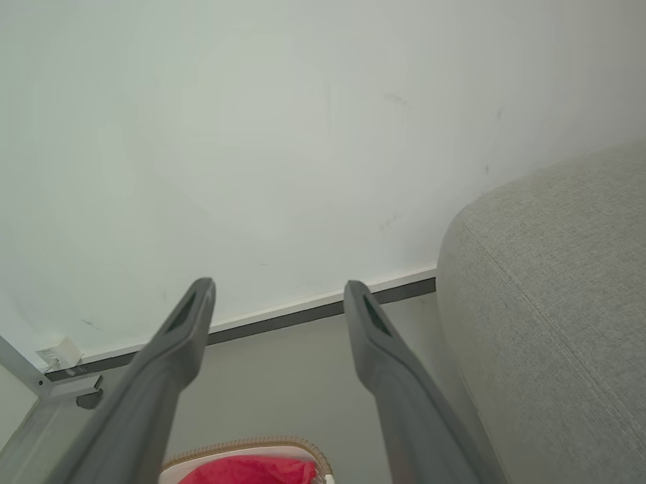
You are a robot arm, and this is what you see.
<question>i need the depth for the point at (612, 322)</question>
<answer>232mm.</answer>
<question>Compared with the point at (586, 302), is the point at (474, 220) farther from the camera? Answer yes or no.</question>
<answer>Yes.</answer>
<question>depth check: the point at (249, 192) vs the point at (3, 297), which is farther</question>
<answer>The point at (3, 297).</answer>
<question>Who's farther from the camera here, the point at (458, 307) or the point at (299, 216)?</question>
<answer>The point at (299, 216).</answer>
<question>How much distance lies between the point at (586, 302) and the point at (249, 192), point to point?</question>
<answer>542mm.</answer>
